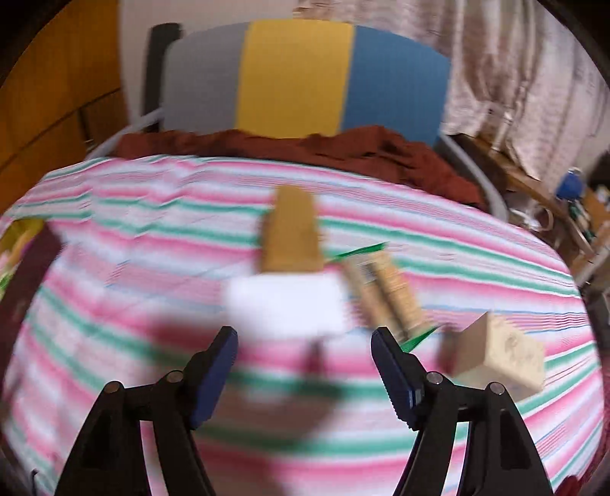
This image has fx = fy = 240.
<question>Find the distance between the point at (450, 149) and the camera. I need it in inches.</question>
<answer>24.3 in</answer>
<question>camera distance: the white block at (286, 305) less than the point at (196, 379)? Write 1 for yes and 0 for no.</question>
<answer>0</answer>
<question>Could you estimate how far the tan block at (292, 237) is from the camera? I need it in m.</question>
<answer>0.187 m</answer>
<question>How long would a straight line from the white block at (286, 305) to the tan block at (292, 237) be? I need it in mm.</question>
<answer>54 mm</answer>
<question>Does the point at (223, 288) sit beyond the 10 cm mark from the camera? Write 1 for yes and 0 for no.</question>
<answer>1</answer>
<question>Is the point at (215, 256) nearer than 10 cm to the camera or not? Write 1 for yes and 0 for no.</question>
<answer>0</answer>
